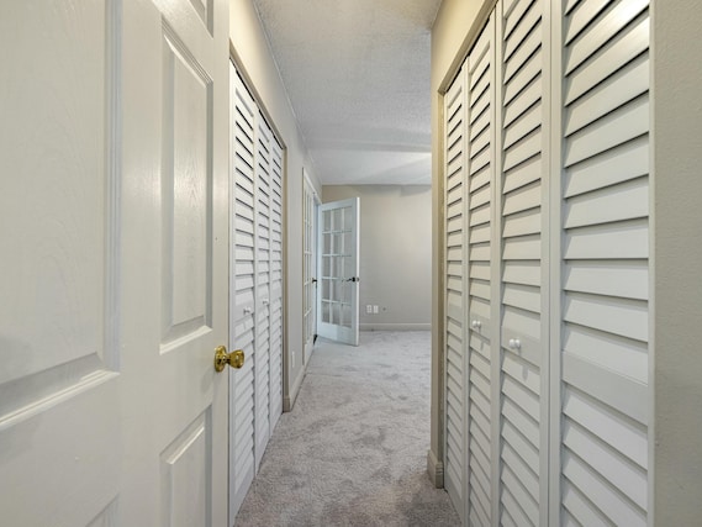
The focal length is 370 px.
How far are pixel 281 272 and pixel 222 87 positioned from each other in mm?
1890

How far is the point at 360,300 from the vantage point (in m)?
6.02

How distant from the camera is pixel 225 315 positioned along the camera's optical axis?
3.14ft

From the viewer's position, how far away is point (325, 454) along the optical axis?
214 cm

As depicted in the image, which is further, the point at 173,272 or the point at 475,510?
the point at 475,510

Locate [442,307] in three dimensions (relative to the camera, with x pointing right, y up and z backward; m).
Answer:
(0.45, -0.22, -1.83)

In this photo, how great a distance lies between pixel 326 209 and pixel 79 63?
4.95 m

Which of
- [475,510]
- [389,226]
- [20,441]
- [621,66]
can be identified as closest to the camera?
[20,441]

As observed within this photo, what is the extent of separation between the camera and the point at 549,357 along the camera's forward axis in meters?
0.85

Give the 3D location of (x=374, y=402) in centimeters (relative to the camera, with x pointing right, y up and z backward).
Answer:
(19, -112, -294)

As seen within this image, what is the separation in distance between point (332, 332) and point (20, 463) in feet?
16.3

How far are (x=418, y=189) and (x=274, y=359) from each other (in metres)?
4.36

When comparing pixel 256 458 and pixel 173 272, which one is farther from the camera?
pixel 256 458

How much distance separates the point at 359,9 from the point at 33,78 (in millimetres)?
1841

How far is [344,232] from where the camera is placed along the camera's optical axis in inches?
200

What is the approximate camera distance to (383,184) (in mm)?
6015

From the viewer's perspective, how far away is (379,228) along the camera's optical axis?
238 inches

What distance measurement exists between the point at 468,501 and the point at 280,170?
7.42 feet

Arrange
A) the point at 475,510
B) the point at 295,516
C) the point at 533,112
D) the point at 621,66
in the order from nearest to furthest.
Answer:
the point at 621,66
the point at 533,112
the point at 475,510
the point at 295,516

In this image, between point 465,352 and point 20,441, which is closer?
point 20,441

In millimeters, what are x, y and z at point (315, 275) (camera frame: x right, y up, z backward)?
(-534, -186, -5493)

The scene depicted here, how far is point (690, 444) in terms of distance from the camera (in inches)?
18.5

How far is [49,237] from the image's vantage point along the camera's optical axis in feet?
1.35
